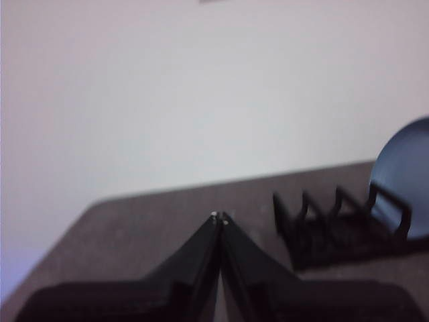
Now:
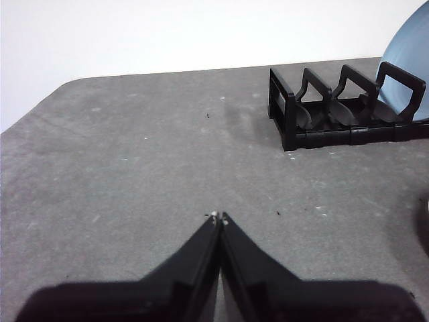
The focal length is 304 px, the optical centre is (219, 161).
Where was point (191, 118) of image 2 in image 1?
hidden
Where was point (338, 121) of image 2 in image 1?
[340, 240]
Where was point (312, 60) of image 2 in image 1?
[311, 168]
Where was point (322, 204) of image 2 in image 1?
out of view
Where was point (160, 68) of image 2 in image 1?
[175, 184]
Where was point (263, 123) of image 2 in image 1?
[272, 241]
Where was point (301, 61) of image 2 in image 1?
[301, 169]
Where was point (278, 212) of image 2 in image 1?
out of view
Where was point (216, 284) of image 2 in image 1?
on the gripper
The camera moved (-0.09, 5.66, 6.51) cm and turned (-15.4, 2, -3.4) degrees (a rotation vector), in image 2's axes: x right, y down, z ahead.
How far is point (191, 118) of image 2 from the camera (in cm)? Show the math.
Same point in image 1: hidden, so can't triangulate
Estimated depth ~ 50.2 cm
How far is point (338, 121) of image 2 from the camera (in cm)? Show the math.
Same point in image 1: (340, 240)
Lens distortion: small
Without the rotation = (340, 240) rotated by (15.4, -2, 3.4) degrees = (322, 162)
Shift in y = 162 - 121 = 41 px
Pixels from centre = 162 - 161 = 1 px
Depth = (focal length * move down - pixels from centre * move ahead) / shift = (304 * 5.66 - 1 * 6.51) / 41 = (1720.64 - 6.51) / 41 = 1714.13 / 41 = 41.8 cm
